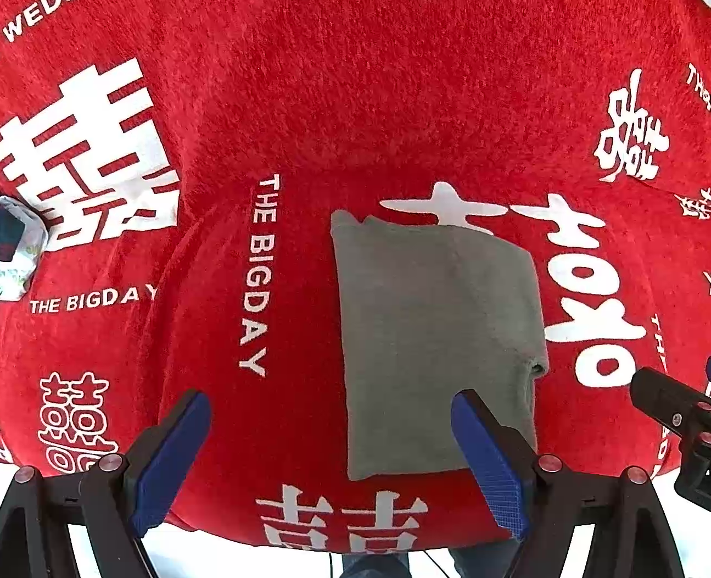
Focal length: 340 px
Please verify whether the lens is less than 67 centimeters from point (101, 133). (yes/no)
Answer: Yes
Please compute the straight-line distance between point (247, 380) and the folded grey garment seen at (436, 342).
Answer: Between point (247, 380) and the folded grey garment seen at (436, 342), the distance is 23.2 centimeters.
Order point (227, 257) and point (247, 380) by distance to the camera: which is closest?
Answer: In the depth comparison of point (227, 257) and point (247, 380), the closer one is point (247, 380).
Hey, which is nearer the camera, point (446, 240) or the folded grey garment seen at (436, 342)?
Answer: The nearer to the camera, of point (446, 240) and the folded grey garment seen at (436, 342), is the folded grey garment seen at (436, 342).
